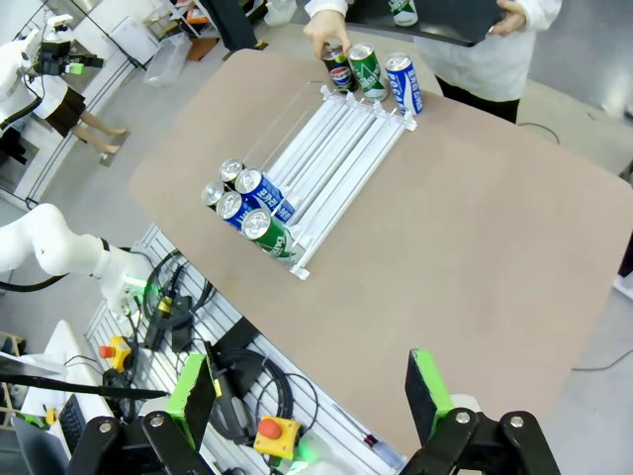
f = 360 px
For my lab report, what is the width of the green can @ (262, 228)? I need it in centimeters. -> Best guess: 5.1 centimeters.
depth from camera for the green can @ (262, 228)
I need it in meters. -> Somewhere near 0.546 meters.
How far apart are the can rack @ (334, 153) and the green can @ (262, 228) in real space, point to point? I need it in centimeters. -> Straight line: 26.5 centimeters.
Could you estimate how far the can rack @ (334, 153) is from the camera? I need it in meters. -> Somewhere near 0.719 meters.
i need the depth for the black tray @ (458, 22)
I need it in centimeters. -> 58.6 centimeters from the camera.
